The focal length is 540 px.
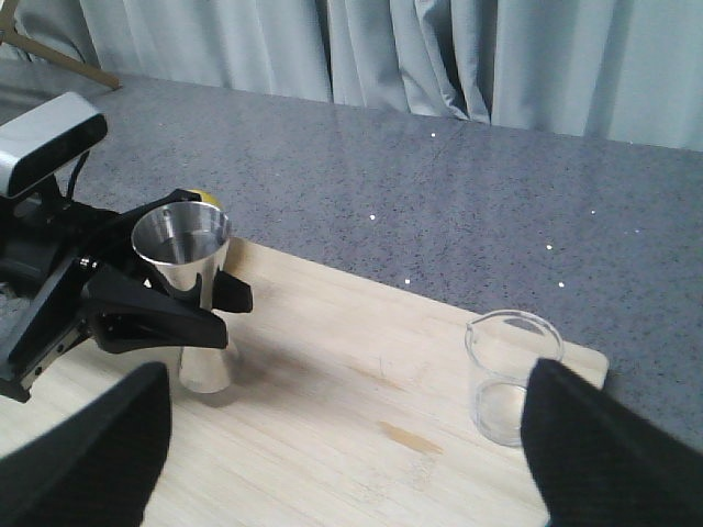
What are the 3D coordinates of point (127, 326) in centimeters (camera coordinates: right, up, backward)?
(-12.2, -4.0, -28.9)

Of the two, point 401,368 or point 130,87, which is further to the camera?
point 130,87

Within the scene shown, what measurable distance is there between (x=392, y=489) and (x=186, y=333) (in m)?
0.14

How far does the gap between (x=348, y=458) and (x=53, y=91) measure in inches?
35.03

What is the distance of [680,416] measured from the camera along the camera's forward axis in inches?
12.78

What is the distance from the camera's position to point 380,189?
56.7cm

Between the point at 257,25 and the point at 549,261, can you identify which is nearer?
the point at 549,261

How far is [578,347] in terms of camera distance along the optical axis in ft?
1.15

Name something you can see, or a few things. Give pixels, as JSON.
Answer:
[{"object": "beaker", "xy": [513, 379]}]

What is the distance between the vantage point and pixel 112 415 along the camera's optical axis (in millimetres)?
89

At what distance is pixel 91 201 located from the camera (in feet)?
2.00

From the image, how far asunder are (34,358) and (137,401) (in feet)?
0.63

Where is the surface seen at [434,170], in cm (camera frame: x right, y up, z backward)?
(8.6, 8.9, -58.6)

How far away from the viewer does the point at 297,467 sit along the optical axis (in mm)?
304

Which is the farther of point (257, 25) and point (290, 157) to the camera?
point (257, 25)

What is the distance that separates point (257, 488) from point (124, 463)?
8.85 inches

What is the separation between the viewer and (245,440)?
322mm

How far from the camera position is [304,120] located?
0.73m
